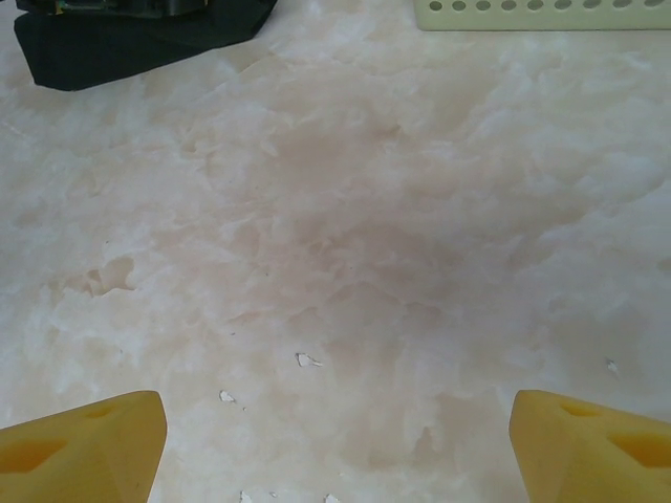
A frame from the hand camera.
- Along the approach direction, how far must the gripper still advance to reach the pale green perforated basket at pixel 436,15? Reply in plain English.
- Moving straight along its axis, the tool tip reaches the level of the pale green perforated basket at pixel 436,15 after 244 mm.
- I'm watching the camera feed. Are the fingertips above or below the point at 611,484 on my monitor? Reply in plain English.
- In the image, the fingertips are above the point at 611,484.
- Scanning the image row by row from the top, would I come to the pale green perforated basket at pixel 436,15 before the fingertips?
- Yes.
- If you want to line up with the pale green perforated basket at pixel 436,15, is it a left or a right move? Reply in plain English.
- Relative to the gripper, the pale green perforated basket at pixel 436,15 is on the right.
